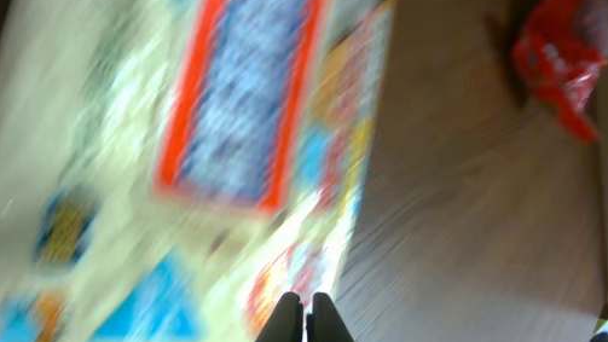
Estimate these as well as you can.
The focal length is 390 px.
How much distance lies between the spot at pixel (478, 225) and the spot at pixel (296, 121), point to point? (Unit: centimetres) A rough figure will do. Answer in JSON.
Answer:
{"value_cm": 21}
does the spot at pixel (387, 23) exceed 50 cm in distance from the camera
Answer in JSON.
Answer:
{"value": false}
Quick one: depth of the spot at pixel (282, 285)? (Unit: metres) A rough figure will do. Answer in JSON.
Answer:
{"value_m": 0.19}
